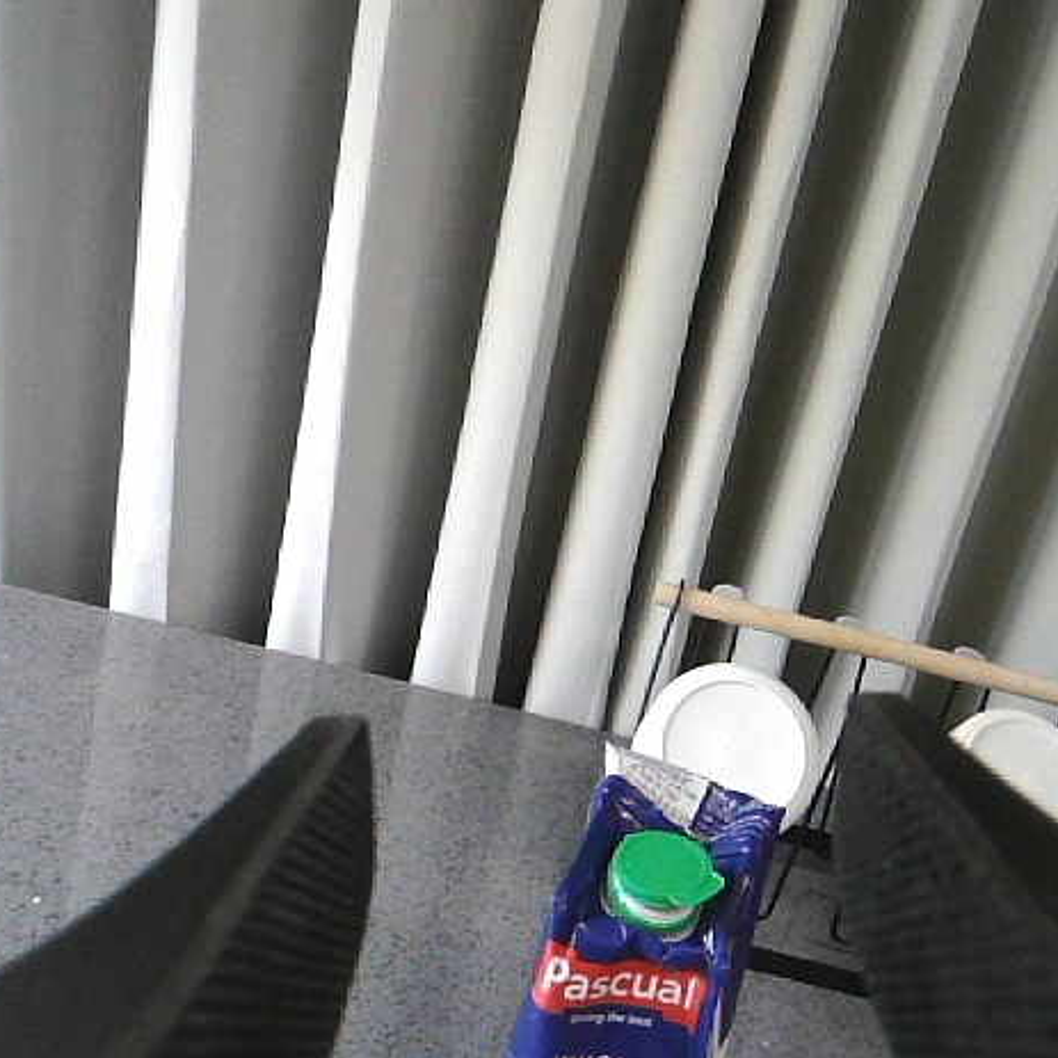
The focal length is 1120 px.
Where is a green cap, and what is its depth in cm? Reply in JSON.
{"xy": [659, 878], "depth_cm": 34.1}
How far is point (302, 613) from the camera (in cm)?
80.4
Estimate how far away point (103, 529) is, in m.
0.85
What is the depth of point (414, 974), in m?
0.55
